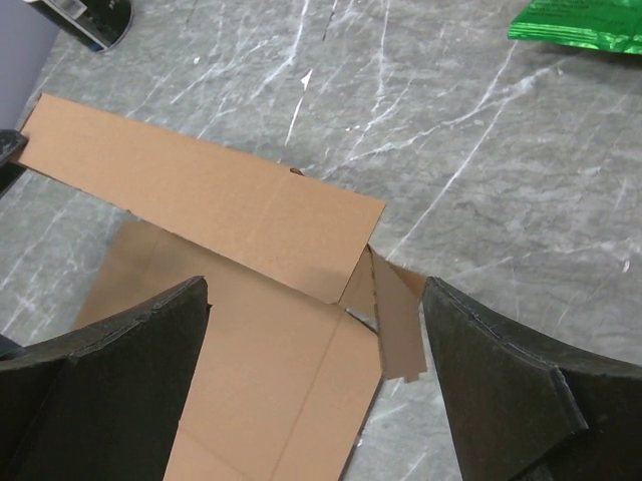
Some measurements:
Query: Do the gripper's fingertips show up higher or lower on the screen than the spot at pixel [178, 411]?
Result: higher
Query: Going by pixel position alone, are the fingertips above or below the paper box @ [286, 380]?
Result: above
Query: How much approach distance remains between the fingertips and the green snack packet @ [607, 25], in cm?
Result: 24
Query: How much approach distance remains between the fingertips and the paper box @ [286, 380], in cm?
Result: 6
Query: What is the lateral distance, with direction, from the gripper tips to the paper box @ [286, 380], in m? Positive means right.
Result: -0.04
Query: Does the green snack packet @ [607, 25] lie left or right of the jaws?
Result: right
